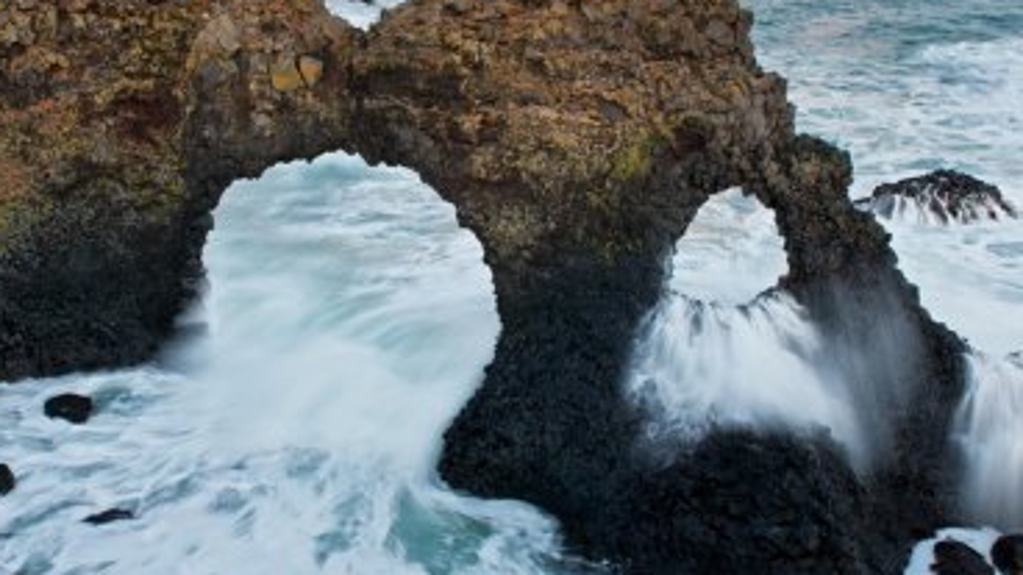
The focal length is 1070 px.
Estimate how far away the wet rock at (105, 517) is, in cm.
849.2
